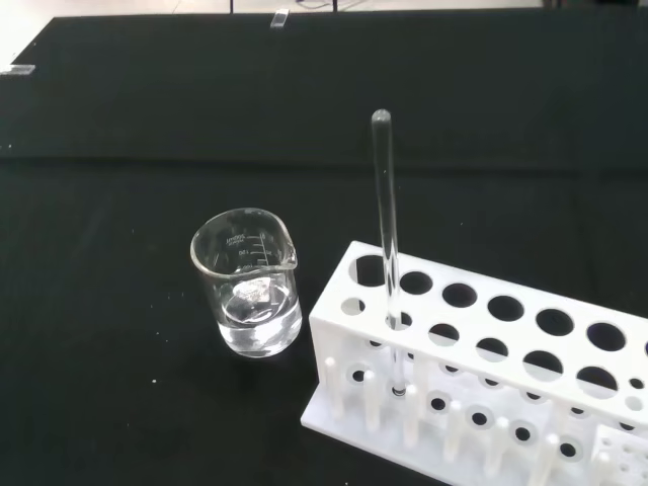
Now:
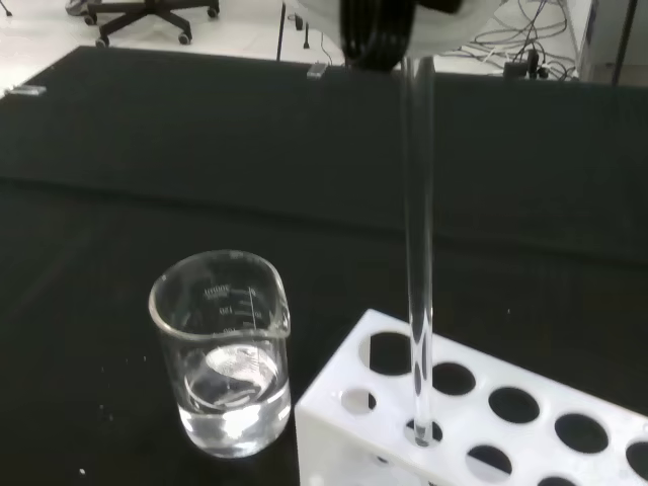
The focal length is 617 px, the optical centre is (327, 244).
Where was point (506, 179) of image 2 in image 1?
[454, 111]
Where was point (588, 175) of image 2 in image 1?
[522, 100]
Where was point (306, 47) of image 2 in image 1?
out of view
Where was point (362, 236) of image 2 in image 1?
[339, 176]
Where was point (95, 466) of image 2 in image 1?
[163, 374]
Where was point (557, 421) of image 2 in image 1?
[489, 302]
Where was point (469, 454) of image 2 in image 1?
[430, 331]
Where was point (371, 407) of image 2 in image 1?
[361, 309]
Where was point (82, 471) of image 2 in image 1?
[154, 380]
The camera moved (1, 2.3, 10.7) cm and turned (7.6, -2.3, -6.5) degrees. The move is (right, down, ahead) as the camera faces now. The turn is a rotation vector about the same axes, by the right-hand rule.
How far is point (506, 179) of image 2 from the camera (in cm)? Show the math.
Same point in image 1: (454, 111)
Lens distortion: small
Corrected for the turn = (454, 111) rotated by (-7.6, 2.3, 6.5) degrees = (487, 210)
Parallax in y = 210 - 179 = 31 px
Pixels from centre = 210 - 244 = -34 px
Depth = (focal length · move down - pixels from centre · move ahead) / parallax = (617 · 2.3 - (-34) · 10.7) / 31 = (1419.1 - (-363.8)) / 31 = 1782.9 / 31 = 57.5 cm
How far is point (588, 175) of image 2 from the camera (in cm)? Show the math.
Same point in image 1: (522, 100)
Lens distortion: small
Corrected for the turn = (522, 100) rotated by (-7.6, 2.3, 6.5) degrees = (556, 207)
Parallax in x = 556 - 588 = -32 px
Pixels from centre = 556 - 327 = 229 px
Depth = (focal length · move right - pixels from centre · move ahead) / parallax = (617 · 1 - 229 · 10.7) / (-32) = (617 - 2450.3) / (-32) = -1833.3 / (-32) = 57.3 cm
